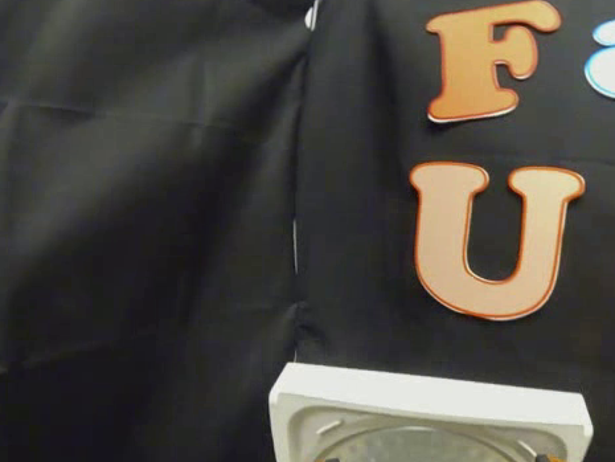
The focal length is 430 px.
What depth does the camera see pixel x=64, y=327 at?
0.566 metres.

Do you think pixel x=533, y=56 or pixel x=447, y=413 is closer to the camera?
Pixel x=447, y=413.

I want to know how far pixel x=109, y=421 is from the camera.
0.614 metres.

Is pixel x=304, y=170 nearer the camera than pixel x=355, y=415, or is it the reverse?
Pixel x=355, y=415.

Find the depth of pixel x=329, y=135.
1.044 metres.

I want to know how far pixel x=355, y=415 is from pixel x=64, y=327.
0.505 metres.

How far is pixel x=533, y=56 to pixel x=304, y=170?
0.617 metres.

